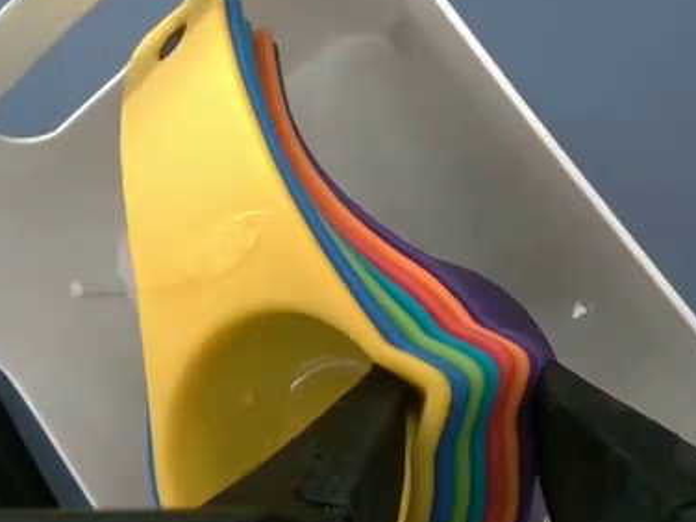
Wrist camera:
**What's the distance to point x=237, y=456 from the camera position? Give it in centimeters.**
about 14.3 centimeters

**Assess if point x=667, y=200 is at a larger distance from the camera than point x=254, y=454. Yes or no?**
yes

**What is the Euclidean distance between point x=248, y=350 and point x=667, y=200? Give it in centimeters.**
about 13.0 centimeters

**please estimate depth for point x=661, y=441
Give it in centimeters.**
about 6.8 centimeters

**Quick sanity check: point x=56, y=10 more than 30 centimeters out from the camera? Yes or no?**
no

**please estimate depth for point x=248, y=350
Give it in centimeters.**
about 13.7 centimeters

